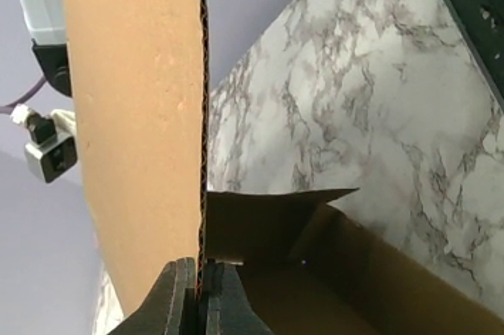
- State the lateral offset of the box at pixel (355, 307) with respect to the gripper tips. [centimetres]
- 10.5 centimetres right.
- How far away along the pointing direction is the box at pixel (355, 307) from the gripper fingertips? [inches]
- Around 5.4 inches forward.
